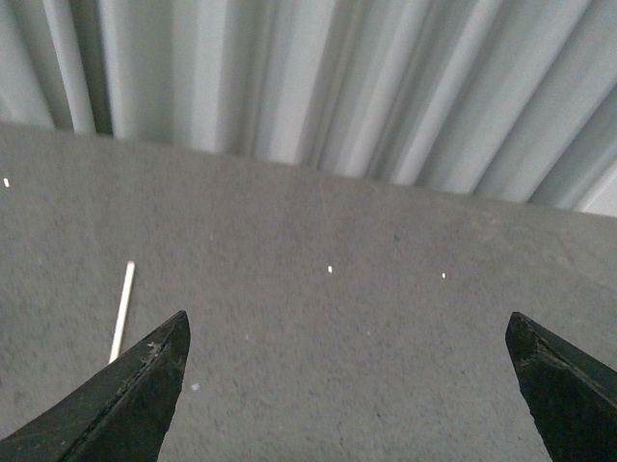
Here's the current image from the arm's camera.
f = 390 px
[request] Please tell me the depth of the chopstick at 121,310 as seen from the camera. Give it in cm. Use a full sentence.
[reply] The chopstick at 121,310 is at a depth of 36.8 centimeters.
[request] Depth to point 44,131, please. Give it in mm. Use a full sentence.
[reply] The camera is separated from point 44,131 by 551 millimeters.
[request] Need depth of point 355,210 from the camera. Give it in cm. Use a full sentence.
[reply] Point 355,210 sits 59.0 centimeters from the camera.
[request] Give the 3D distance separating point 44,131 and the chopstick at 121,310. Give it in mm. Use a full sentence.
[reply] In the real scene, point 44,131 and the chopstick at 121,310 are separated by 353 millimeters, point to point.
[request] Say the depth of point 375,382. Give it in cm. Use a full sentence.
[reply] The depth of point 375,382 is 37.6 centimeters.
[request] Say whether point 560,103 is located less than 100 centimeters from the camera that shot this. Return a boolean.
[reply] true
